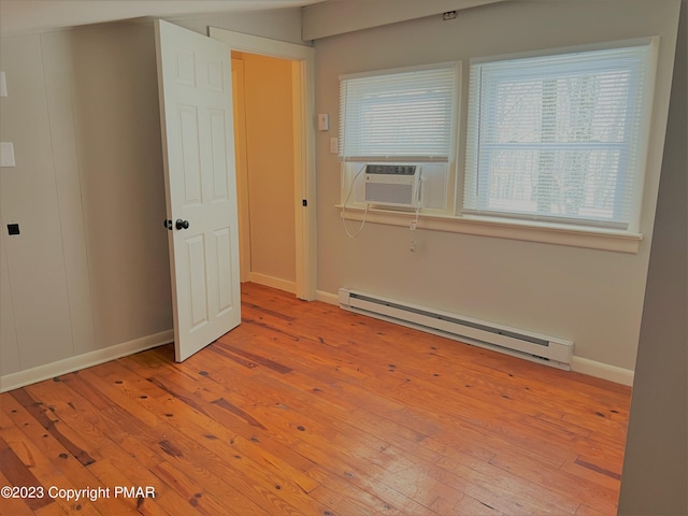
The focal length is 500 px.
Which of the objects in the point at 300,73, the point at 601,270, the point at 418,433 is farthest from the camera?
the point at 300,73

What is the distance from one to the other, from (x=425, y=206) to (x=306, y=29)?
1729 millimetres

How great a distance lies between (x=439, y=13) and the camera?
3.25 metres

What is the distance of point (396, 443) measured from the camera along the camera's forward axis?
2.30 m

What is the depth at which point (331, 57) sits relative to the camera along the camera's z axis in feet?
13.1

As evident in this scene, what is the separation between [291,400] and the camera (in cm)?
270

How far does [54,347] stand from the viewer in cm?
295

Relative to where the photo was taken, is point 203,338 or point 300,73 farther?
point 300,73

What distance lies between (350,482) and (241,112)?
3845 mm

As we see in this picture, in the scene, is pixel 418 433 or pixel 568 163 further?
pixel 568 163

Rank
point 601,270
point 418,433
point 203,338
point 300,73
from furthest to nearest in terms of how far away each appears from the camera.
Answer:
point 300,73 → point 203,338 → point 601,270 → point 418,433

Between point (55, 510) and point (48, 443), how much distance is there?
50cm

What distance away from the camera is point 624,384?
114 inches

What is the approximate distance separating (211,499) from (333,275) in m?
2.57

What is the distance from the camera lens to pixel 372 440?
7.66ft

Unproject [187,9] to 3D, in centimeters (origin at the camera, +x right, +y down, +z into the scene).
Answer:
(-83, -132, 264)

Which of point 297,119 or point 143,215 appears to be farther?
point 297,119

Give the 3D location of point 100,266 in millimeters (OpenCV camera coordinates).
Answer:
(-1514, 50, 3102)

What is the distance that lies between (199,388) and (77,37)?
2.10 m

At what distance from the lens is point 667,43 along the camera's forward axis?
8.24 feet

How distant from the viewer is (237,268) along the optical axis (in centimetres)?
370

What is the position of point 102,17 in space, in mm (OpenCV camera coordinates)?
(-1226, -1221, 2535)

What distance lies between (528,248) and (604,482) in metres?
1.47
